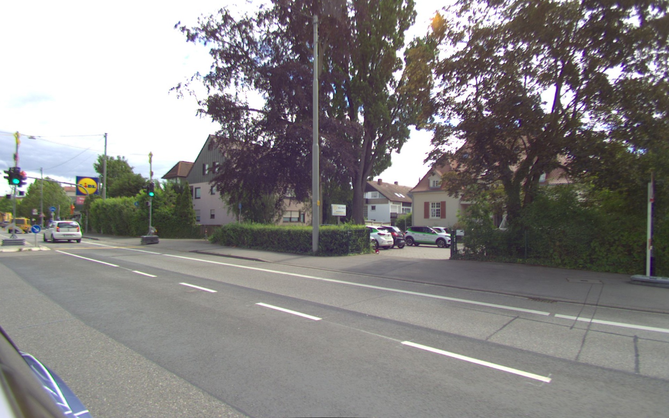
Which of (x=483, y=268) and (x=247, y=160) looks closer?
(x=483, y=268)

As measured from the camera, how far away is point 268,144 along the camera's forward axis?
25.4 meters

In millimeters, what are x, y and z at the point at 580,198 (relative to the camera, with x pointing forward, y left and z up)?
(11209, -8103, 282)

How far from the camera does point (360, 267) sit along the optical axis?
12.1 meters

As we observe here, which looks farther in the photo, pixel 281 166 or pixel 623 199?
pixel 281 166

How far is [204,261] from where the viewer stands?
47.7 ft

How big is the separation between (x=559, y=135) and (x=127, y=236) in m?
32.2

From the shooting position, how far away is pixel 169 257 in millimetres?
16317

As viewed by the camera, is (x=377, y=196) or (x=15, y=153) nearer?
(x=15, y=153)

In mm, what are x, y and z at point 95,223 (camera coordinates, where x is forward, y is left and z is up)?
(35546, 23931, -1581)

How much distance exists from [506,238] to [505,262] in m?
0.88

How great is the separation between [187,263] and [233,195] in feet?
35.9

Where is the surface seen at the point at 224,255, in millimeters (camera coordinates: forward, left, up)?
(16314, 4895, -2190)

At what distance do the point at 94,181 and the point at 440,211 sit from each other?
149ft

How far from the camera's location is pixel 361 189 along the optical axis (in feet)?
104

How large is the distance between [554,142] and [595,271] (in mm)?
3972

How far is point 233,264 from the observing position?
44.5 ft

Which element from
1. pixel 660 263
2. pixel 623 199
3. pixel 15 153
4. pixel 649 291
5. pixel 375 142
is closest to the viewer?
pixel 649 291

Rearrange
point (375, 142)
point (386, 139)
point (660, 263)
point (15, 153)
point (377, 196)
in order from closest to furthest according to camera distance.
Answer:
point (660, 263)
point (15, 153)
point (386, 139)
point (375, 142)
point (377, 196)

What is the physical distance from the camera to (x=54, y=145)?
19729 millimetres

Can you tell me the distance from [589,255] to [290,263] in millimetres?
9995

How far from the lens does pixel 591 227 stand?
36.2 feet

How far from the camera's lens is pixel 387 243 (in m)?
21.1
